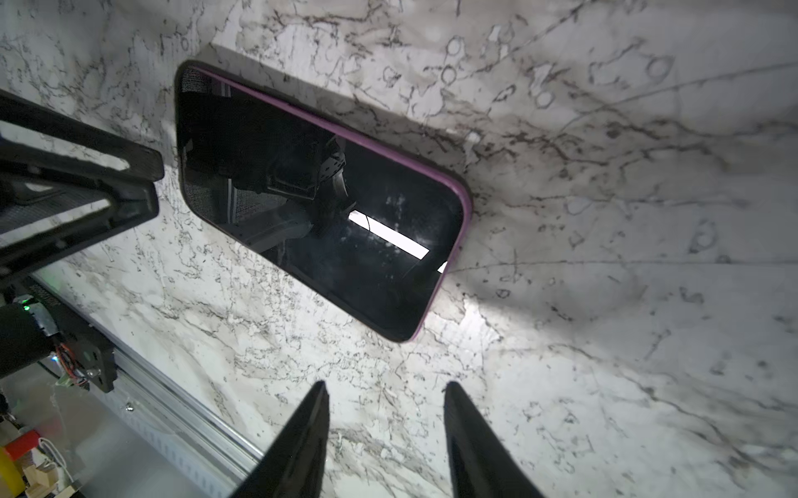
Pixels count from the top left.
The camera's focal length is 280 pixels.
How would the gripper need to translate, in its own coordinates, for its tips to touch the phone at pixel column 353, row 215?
left: 1.3 cm; up: 4.4 cm; forward: 4.5 cm
